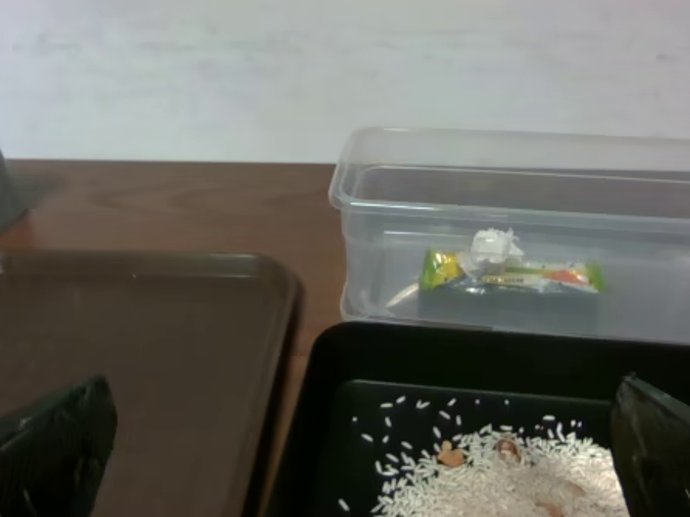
the black tray seen at <378, 362> side relative to gripper (left/right) = right
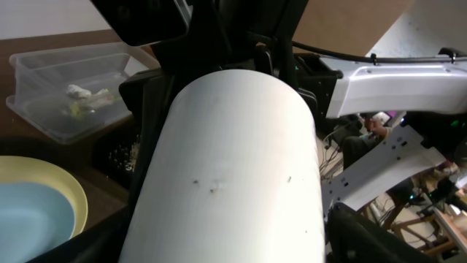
the yellow plate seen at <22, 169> side relative to gripper (left/right) = left
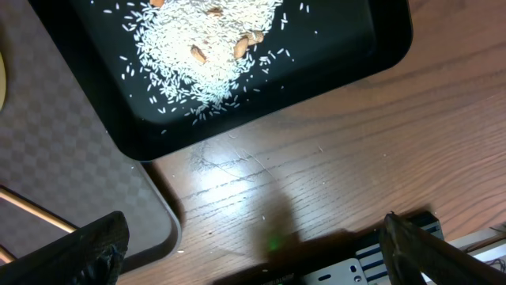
the black tray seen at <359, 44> side relative to gripper (left/right) = right
